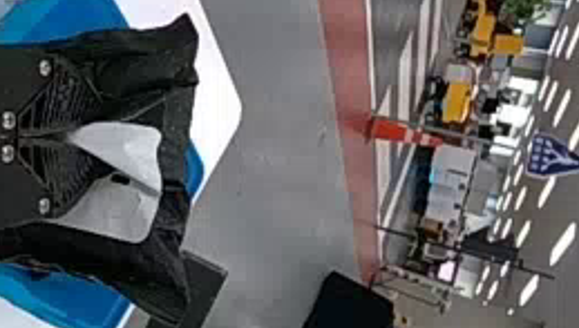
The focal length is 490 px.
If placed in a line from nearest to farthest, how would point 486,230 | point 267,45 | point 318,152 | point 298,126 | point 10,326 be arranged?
point 10,326, point 267,45, point 298,126, point 318,152, point 486,230

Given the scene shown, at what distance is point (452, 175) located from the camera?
8.070 m

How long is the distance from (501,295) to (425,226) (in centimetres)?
151.2

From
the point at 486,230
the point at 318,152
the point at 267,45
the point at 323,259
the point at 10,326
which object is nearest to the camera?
the point at 10,326

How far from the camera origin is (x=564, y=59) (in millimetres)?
7954

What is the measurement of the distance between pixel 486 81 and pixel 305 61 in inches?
250.26

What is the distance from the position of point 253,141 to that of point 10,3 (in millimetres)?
2303

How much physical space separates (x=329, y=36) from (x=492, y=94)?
6.013 meters

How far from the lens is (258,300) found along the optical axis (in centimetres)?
343.9

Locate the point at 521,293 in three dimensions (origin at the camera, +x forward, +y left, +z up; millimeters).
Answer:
(7139, -3255, -1818)

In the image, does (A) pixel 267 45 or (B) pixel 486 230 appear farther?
(B) pixel 486 230

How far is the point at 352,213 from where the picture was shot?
5431 mm

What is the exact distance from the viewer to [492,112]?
834.9cm

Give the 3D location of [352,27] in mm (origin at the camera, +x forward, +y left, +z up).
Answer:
(3756, -481, 1067)

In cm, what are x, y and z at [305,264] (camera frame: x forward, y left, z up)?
(433.1, -12.7, -87.9)

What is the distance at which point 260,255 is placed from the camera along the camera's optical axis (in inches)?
127.42

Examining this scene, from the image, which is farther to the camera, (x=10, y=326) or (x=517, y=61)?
(x=517, y=61)

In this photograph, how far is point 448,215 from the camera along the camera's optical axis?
27.290 ft

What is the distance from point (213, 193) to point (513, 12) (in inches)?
311.35

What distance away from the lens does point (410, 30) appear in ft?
18.692

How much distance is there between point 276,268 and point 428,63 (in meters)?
4.849

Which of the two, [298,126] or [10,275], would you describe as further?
[298,126]

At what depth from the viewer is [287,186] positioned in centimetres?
337.1
